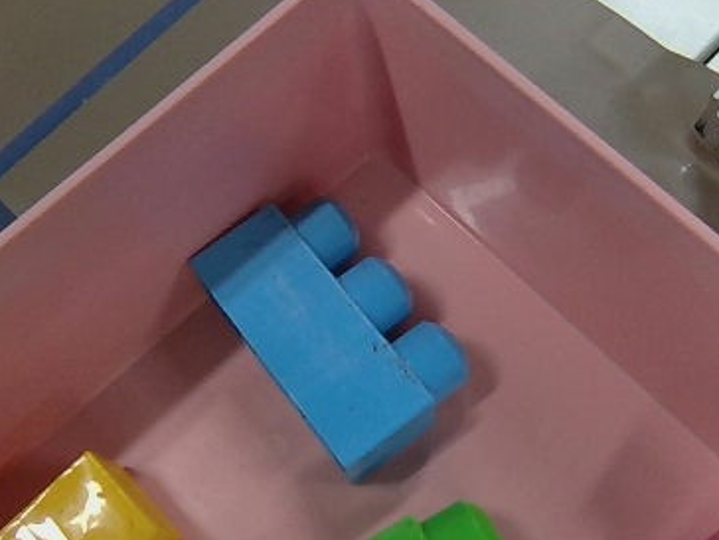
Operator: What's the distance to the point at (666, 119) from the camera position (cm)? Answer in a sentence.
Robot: From where the picture was taken, the point at (666, 119) is about 37.2 cm away.
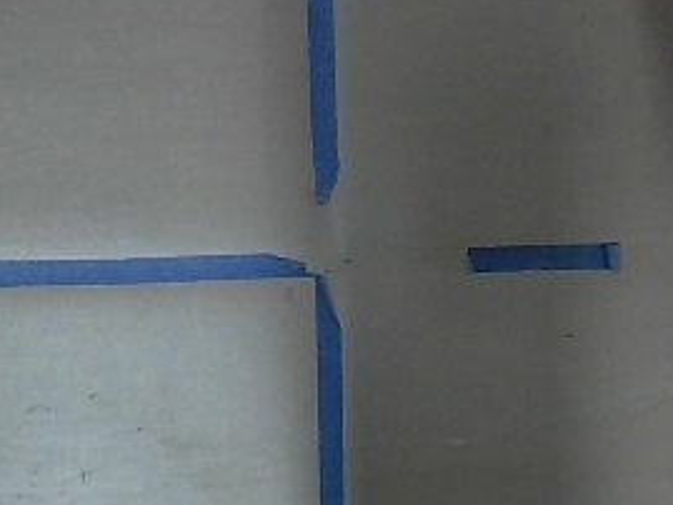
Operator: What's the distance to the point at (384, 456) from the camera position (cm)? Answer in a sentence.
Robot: From where the picture was taken, the point at (384, 456) is about 46.9 cm away.
